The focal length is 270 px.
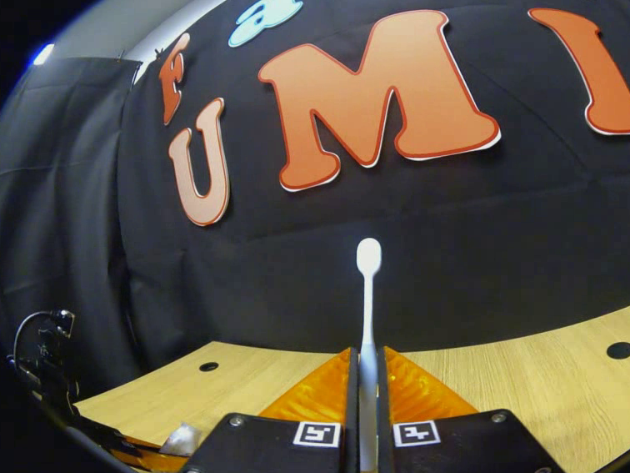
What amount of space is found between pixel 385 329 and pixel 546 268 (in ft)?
1.011

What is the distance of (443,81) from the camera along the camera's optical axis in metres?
0.288

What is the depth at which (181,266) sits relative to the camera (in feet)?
2.365

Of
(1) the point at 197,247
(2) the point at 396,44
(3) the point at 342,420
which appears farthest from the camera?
(1) the point at 197,247

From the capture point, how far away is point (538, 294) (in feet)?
1.003

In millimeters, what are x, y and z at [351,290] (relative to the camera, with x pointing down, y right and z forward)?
(108, 62, 459)

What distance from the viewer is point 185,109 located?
59.7cm

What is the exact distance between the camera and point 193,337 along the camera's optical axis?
2.299 ft

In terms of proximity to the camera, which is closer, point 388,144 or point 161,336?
point 388,144

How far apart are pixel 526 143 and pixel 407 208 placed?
21.2cm

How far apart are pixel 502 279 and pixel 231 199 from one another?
1.749 ft

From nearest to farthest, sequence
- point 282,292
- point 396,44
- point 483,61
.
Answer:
point 483,61 → point 396,44 → point 282,292

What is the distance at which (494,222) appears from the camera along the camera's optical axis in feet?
1.038

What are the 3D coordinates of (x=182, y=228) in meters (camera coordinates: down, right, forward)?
(-0.023, -0.372, 0.675)

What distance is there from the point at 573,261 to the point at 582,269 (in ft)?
0.092

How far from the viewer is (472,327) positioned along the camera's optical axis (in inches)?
14.77

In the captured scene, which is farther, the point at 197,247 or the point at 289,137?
the point at 197,247

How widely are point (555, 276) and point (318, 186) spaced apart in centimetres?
42.5

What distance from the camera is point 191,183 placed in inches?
24.22

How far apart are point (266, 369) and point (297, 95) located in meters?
0.605

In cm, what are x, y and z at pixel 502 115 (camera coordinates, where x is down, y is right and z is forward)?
(-19.4, 24.7, 26.4)

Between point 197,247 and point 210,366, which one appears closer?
point 210,366

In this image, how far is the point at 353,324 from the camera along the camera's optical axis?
477mm
